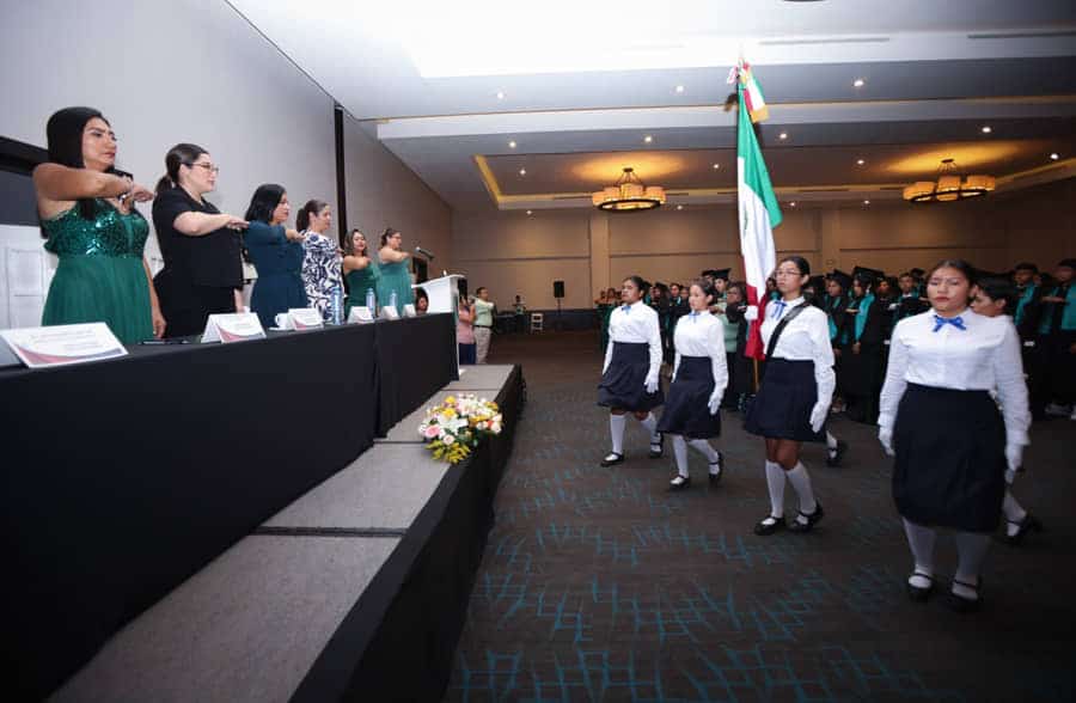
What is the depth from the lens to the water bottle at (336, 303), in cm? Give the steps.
Opposite edges: (337, 286), (337, 325)
True span across the line of sight ≈ 24.3 cm
Span in pixels = 325 - 286 = 39 px
Focal length ≈ 540 px
Depth = focal length * true span / span in pixels = 540 * 24.3 / 39 = 336.5 cm
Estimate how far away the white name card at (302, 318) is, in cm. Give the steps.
Opposite edges: (275, 321), (322, 317)
True span across the line of sight ≈ 22.9 cm
Span in pixels = sqrt((322 - 275)^2 + (321 - 317)^2) = 47 px
Depth = focal length * true span / span in pixels = 540 * 22.9 / 47 = 263.1 cm
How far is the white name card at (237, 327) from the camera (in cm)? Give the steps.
Opposite edges: (201, 336), (265, 331)
True span across the line of sight ≈ 23.6 cm
Span in pixels = sqrt((265 - 201)^2 + (336 - 331)^2) = 64 px
Depth = focal length * true span / span in pixels = 540 * 23.6 / 64 = 199.1 cm
